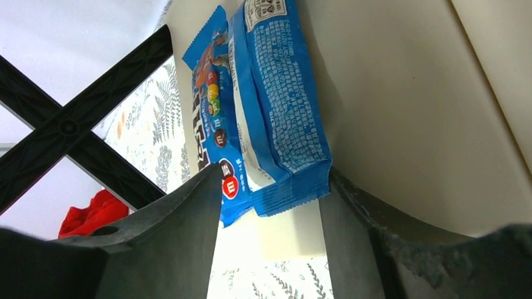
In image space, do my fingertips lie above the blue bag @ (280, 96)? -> no
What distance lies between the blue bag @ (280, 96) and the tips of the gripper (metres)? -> 0.034 meters
